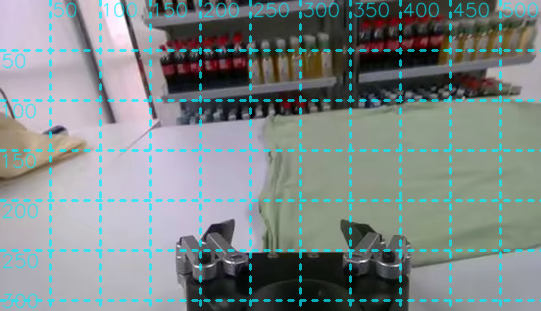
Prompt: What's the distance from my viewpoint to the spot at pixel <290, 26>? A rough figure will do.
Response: 1.3 m.

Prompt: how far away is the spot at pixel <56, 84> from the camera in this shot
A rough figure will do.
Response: 1.8 m.

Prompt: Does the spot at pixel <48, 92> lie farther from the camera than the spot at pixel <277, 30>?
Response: Yes.

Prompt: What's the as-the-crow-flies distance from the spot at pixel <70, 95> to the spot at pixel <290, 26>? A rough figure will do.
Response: 1.6 m.

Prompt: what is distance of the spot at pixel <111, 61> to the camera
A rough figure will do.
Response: 2.0 m.

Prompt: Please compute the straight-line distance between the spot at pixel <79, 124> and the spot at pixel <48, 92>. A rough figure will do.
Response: 0.3 m.

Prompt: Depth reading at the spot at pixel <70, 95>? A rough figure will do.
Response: 1.9 m.

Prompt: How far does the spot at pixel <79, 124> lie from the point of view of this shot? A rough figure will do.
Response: 2.0 m.

